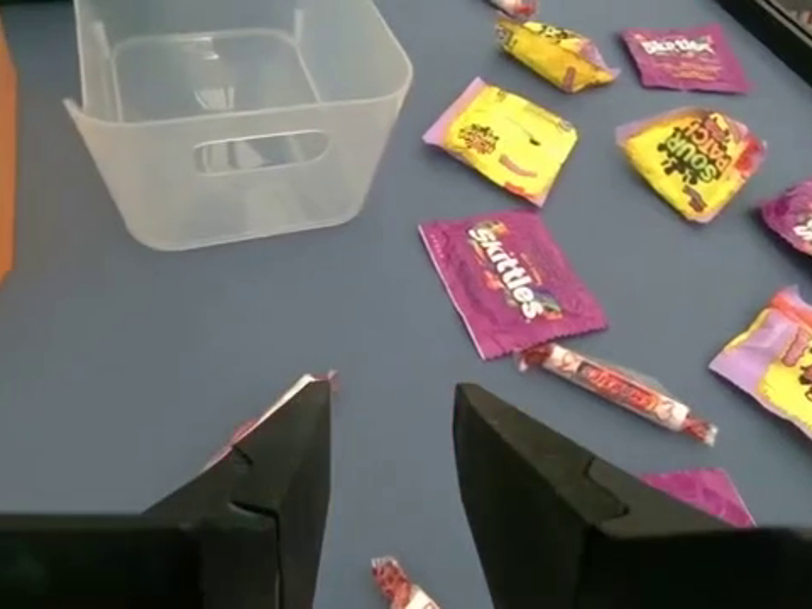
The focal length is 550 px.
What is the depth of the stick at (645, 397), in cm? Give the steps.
Real size: about 8.6 cm
Endpoints: (528, 350), (714, 426)
Apparent size = sqrt((714 - 528)^2 + (426 - 350)^2) = 201 px
Depth = focal length * real size / apparent size = 550 * 8.6 / 201 = 23.5 cm
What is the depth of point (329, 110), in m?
0.21
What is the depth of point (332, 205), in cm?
27.1
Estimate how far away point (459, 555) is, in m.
0.20
